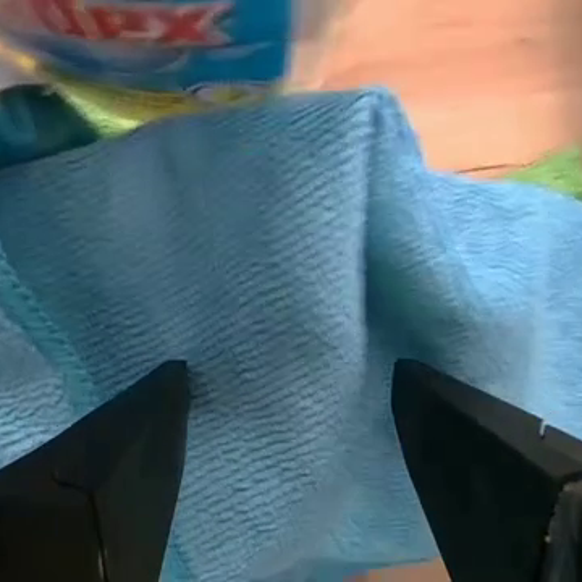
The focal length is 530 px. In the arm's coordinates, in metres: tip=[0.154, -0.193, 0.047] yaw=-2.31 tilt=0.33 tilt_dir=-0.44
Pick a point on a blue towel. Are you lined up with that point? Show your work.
Blue towel: at (256, 275)
Going straight down, the gripper lands at: (300, 379)
Offset right in the picture ≈ -0.007 m
Offset up in the picture ≈ 0.022 m
Picture right, in the arm's axes = (cos(yaw), sin(yaw)) = (cos(-2.31), sin(-2.31)) = (-0.674, -0.739)
Picture up, in the arm's axes = (-sin(yaw), cos(yaw)) = (0.739, -0.674)
Move = offset right × picture right + offset up × picture up = -0.007 × (-0.674, -0.739) + 0.022 × (0.739, -0.674) = (0.021, -0.010) m
New position = tip + move = (0.154, -0.193) + (0.021, -0.010) = (0.175, -0.203) m
Distance to move = √(0.021² + (-0.010)²) = 0.023 m
Lined up (within 0.02 m)? 0.023 ≥ 0.02, so no
